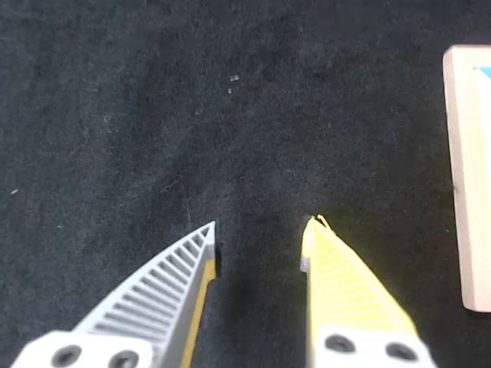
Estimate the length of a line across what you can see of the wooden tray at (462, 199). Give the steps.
Physical span ≈ 12.1 cm
Opposite edges: (466, 45), (466, 308)
Apparent span = 308 − 45 = 263 px
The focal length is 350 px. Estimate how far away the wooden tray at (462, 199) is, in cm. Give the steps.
Distance from the camera = focal length × physical span ÷ apparent span = 350 × 12.1 ÷ 263 = 16.1 cm
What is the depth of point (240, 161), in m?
0.157
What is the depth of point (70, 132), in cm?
15.5
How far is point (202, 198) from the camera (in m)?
0.153
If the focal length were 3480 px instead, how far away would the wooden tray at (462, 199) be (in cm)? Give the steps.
Distance from the camera = focal length × physical span ÷ apparent span = 3480 × 12.1 ÷ 263 = 160.1 cm
